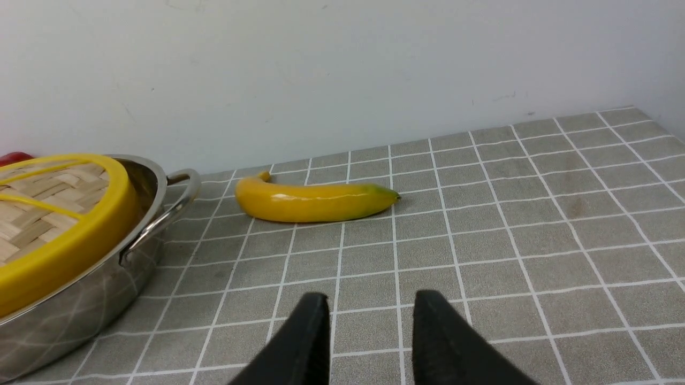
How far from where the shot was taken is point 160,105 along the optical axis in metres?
0.50

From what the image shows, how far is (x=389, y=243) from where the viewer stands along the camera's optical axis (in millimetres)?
359

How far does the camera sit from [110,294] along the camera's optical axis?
317 millimetres

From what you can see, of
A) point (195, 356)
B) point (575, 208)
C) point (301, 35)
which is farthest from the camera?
point (301, 35)

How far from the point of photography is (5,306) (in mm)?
263

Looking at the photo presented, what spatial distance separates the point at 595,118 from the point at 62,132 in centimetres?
54.7

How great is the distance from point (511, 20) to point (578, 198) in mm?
177

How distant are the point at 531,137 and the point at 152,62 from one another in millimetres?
372

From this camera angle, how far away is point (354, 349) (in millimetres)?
277

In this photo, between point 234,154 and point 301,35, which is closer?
point 301,35

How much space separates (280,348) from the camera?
3.20 inches

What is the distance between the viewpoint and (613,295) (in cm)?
28.5

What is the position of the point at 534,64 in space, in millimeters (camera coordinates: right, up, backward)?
(181, 125, -460)

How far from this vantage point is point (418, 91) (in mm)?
480

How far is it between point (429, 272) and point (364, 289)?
46 millimetres

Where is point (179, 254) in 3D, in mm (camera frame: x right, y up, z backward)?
(-131, -46, -391)

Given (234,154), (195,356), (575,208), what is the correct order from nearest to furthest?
1. (195,356)
2. (575,208)
3. (234,154)

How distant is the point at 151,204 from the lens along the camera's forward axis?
33.8 cm

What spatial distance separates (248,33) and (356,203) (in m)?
0.20

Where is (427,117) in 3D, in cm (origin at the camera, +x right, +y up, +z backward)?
(8.8, 8.1, -49.6)

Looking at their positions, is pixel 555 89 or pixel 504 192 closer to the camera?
pixel 504 192

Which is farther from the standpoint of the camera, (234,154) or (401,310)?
(234,154)

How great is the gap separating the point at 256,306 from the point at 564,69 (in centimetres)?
35.8
